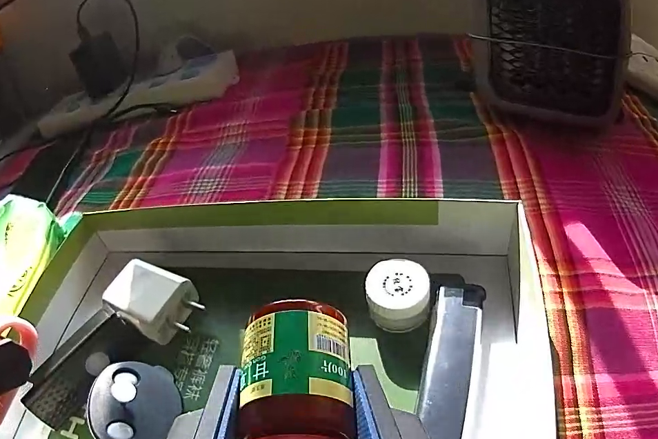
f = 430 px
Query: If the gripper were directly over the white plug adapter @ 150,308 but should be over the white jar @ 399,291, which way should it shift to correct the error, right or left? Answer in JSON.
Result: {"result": "right"}
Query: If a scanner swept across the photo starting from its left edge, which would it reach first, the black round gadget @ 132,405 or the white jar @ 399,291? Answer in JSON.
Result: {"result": "the black round gadget"}
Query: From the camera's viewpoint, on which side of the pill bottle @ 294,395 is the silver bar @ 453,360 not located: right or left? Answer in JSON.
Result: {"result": "left"}
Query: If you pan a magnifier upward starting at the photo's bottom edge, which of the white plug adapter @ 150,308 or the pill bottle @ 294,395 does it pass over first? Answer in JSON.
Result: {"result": "the pill bottle"}
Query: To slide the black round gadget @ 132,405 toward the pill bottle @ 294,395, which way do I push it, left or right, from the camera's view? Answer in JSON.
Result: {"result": "right"}
